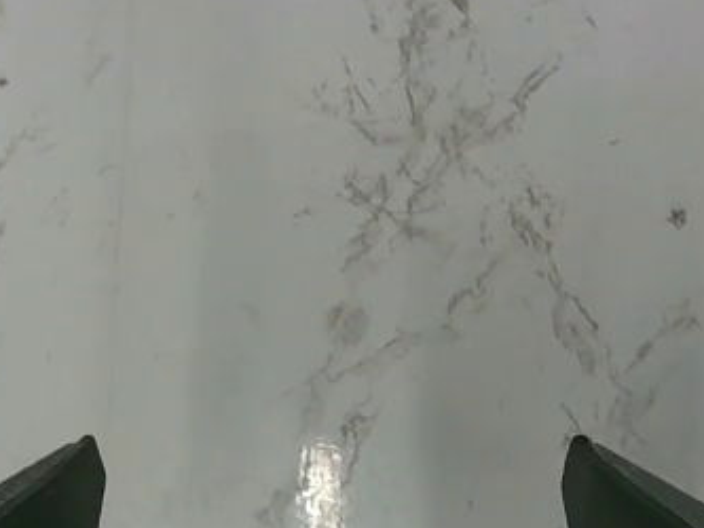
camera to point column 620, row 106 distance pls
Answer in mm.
About 236 millimetres.
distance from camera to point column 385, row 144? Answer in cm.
Roughly 25.5 centimetres.
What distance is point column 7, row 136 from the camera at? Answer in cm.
Approximately 29.8 centimetres.
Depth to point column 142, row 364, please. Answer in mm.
Point column 142, row 364 sits about 265 millimetres away.
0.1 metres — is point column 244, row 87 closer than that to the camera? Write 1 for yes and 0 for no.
0
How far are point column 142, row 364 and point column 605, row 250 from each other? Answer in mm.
Estimated: 146 millimetres.
